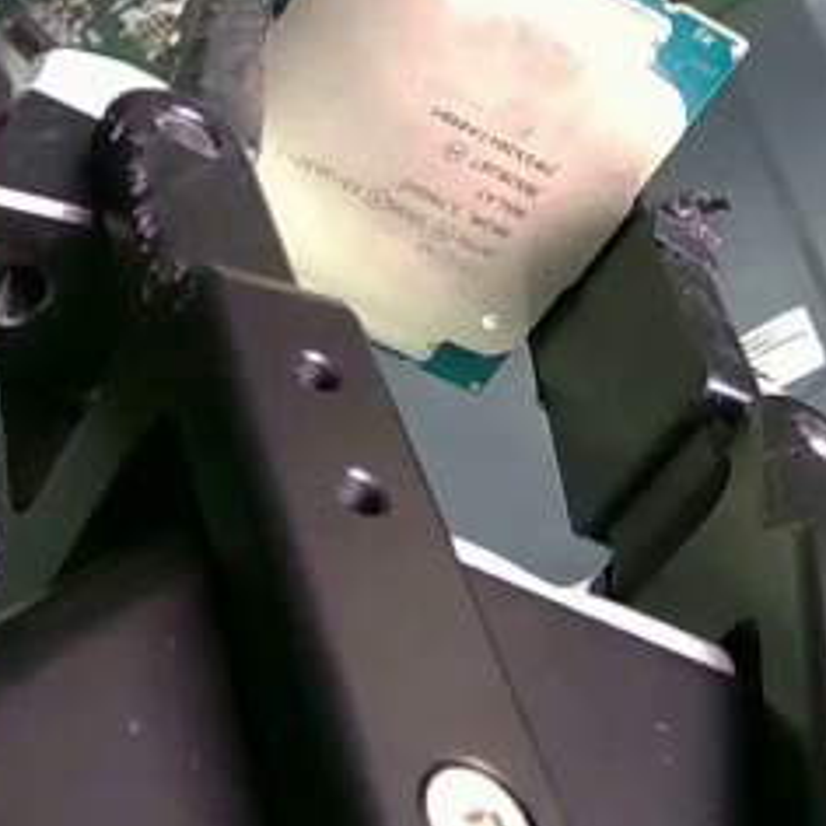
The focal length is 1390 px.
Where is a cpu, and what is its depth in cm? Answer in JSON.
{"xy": [484, 173], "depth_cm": 14.5}
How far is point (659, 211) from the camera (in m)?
0.148
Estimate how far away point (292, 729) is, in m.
0.066
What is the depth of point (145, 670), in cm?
7.0
